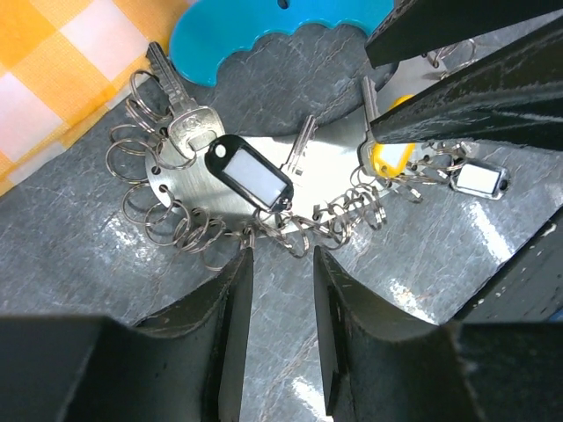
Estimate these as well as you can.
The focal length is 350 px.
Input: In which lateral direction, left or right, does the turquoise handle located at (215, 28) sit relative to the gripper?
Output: left
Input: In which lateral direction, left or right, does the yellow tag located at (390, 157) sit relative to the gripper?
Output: right
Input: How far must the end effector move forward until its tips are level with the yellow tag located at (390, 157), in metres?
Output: 0.062 m
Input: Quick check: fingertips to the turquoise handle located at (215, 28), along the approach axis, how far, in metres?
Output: 0.082 m
